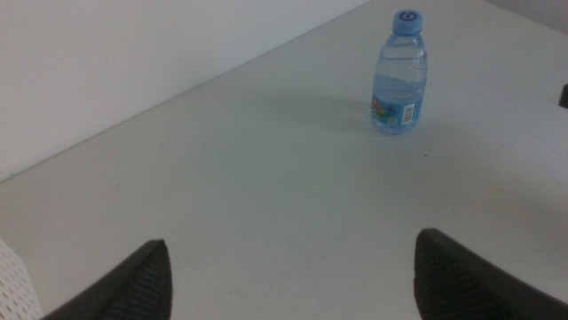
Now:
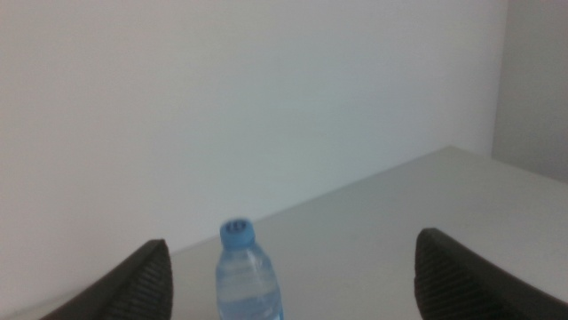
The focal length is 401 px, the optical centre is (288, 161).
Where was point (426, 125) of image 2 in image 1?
out of view
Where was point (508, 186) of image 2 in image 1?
[469, 21]
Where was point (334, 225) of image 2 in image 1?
[299, 73]
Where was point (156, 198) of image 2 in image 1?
[118, 59]
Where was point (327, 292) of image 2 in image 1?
[294, 138]
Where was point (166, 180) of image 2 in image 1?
[124, 39]
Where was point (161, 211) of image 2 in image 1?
[125, 71]
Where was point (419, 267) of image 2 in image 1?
on the gripper
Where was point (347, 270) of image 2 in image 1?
[312, 117]
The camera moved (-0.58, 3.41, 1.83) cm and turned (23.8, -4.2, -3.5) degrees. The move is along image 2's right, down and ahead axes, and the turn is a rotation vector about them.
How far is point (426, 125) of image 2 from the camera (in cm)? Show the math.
In image 1: out of view, so can't triangulate
Depth ≈ 81.0 cm
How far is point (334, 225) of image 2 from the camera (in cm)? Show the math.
In image 1: (299, 73)
Lens distortion: small
With the camera's turn undone = (299, 73) rotated by (-23.8, 4.2, 3.5) degrees = (329, 244)
Disparity in y = 244 - 225 = 19 px
Pixels from centre = 244 - 161 = 83 px
Depth = (focal length · move down - pixels from centre · move ahead) / disparity = (401 · 3.41 - 83 · 1.83) / 19 = (1367.41 - 151.89) / 19 = 1215.52 / 19 = 64.0 cm
